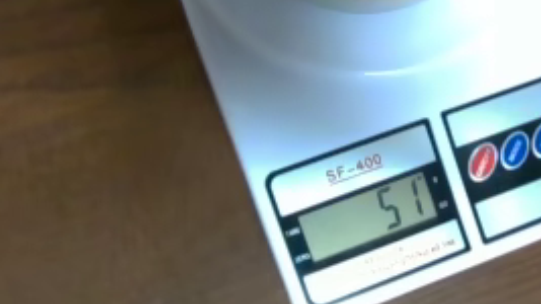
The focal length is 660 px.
Does a 0.8 centimeters opening suffice to grasp the display across its width? Answer: no
What's the distance to the scale from the camera position? Report lengths in centimeters. Answer in a sentence. Answer: The scale appears at a camera distance of 25.8 centimeters.
depth from camera for the display
Report lengths in centimeters. Answer in a sentence. Answer: The camera is separated from the display by 25.7 centimeters.
What is the maximum extent of the display? Report lengths in centimeters. Answer in a sentence. Answer: A ruler laid along the display would read about 5.1 centimeters.
